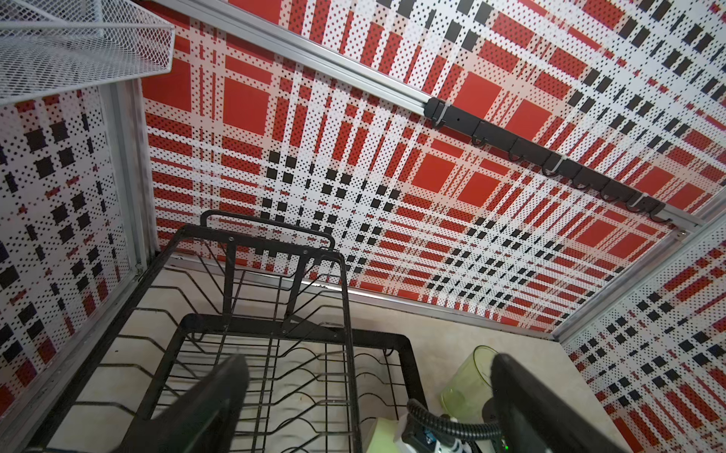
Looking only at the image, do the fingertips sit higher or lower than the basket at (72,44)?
lower

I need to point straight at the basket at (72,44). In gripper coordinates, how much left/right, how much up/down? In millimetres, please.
left: 295 mm, up: 123 mm

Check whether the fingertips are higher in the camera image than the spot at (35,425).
yes

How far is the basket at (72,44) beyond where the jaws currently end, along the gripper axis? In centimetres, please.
24.1 cm

